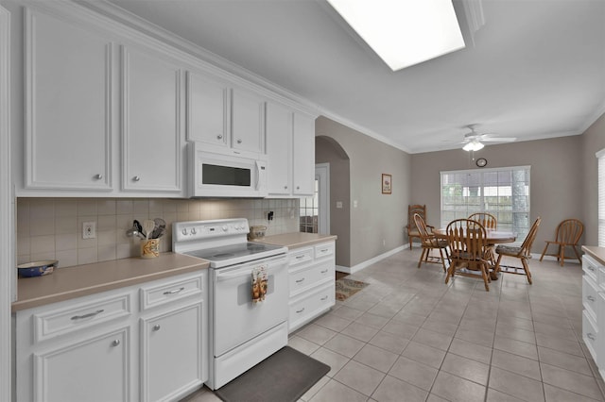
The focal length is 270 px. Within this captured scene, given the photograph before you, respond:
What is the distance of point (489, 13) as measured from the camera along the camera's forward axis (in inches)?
75.0

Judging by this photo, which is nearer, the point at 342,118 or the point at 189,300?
the point at 189,300

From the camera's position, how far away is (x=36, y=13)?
146 cm

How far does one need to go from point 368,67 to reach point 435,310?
2763 mm

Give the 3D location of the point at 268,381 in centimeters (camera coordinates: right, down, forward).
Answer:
(-24, 131, 197)

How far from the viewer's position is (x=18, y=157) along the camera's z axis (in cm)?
140

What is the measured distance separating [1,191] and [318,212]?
422 centimetres

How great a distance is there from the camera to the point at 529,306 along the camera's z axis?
10.7 ft

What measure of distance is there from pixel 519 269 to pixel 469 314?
255 cm

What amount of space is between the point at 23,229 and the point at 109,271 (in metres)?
0.55

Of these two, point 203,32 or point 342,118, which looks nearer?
point 203,32

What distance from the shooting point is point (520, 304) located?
3307mm

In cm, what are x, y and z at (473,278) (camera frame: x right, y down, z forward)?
(270, 123, 430)

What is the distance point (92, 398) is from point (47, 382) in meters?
0.23

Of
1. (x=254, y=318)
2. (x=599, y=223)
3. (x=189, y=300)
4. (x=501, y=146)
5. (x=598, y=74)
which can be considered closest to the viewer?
(x=189, y=300)

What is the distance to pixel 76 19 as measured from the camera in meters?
1.58

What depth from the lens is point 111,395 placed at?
1436mm

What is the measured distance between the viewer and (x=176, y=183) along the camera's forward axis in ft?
6.77

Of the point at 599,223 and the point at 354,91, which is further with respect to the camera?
the point at 599,223

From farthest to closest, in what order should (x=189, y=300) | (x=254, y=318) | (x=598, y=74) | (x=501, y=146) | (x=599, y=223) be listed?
(x=501, y=146) > (x=599, y=223) > (x=598, y=74) > (x=254, y=318) > (x=189, y=300)

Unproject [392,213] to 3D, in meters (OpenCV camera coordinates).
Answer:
(2.06, 0.29, 6.20)

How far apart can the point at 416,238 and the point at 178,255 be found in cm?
637

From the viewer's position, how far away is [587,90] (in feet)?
10.7
